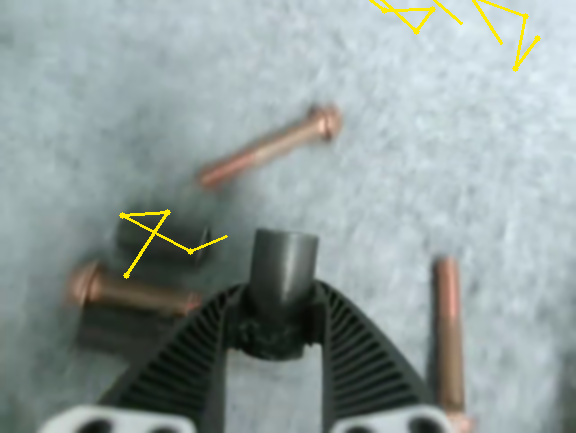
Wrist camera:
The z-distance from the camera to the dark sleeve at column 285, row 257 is 12 centimeters.
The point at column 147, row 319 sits 15 centimeters from the camera.
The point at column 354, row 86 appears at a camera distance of 22 centimeters.
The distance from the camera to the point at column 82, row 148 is 18 centimeters.
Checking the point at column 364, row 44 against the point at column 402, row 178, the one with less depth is the point at column 402, row 178.
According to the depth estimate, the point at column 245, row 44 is 22 centimeters from the camera.
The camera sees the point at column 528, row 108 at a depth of 23 centimeters.
